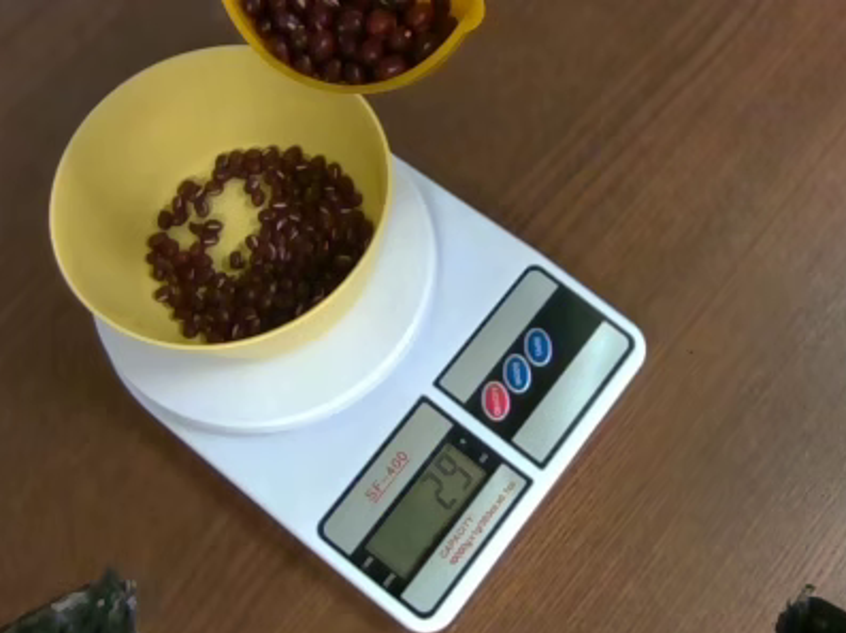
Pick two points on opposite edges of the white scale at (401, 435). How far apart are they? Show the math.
Physical size ≈ 15.0 cm
Edges: (254, 499), (474, 212)
Apparent size = sqrt((474 - 254)^2 + (499 - 212)^2) = 362 px
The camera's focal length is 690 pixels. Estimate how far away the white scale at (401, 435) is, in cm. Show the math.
Depth = focal length * physical size / apparent size = 690 * 15.0 / 362 = 28.6 cm
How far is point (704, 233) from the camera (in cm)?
32.0
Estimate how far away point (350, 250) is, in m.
0.271
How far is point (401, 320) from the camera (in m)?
0.276
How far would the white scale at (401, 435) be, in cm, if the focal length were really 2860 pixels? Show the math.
Depth = focal length * physical size / apparent size = 2860 * 15.0 / 362 = 118.5 cm
